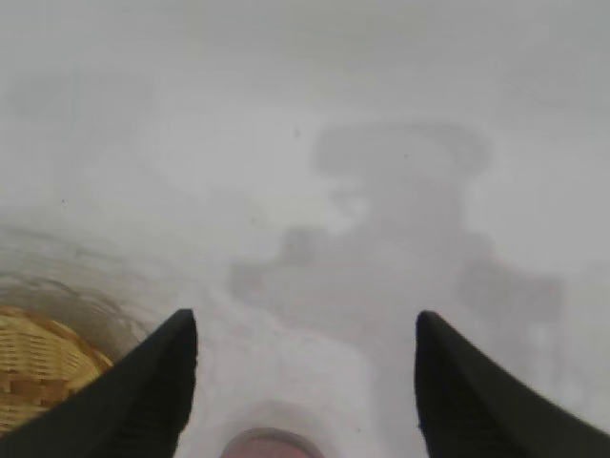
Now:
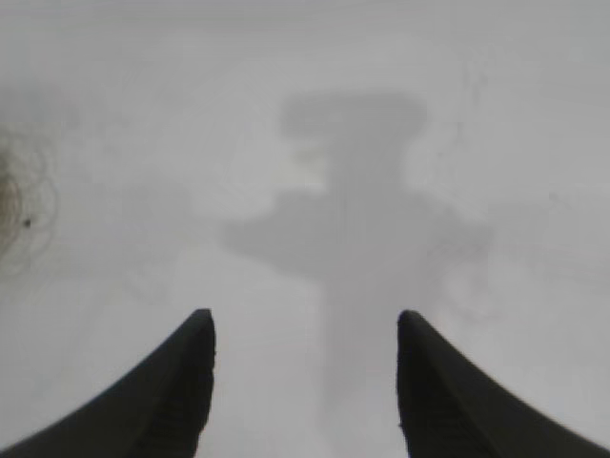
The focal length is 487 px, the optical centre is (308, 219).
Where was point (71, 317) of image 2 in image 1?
out of view
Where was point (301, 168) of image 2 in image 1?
hidden
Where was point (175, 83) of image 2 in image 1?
[359, 309]
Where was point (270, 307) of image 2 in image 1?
out of view
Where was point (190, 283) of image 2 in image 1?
out of view
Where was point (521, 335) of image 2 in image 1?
out of view
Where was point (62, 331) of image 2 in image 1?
out of view
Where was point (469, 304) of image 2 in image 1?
out of view
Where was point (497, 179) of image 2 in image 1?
out of view
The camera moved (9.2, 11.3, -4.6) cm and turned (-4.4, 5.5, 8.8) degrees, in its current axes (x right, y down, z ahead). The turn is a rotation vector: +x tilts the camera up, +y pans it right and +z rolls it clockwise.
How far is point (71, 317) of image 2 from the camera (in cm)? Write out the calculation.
In image 1: out of view, so can't triangulate
Depth by eye ~ 33.7 cm
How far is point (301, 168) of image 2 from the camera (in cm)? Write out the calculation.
In image 1: hidden, so can't triangulate
Depth by eye ~ 31.4 cm
